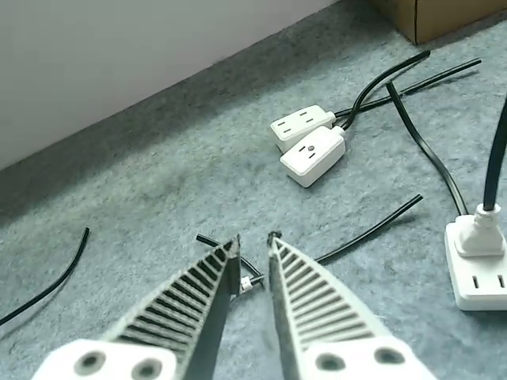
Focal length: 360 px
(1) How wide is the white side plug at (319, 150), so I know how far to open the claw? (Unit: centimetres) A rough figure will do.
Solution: 3 centimetres
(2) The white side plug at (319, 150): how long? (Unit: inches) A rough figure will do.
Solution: 2 inches
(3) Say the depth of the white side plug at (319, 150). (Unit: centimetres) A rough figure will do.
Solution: 28 centimetres
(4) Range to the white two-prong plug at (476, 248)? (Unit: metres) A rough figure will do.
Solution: 0.19 metres
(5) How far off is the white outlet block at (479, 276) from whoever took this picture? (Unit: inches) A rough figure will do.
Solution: 8 inches
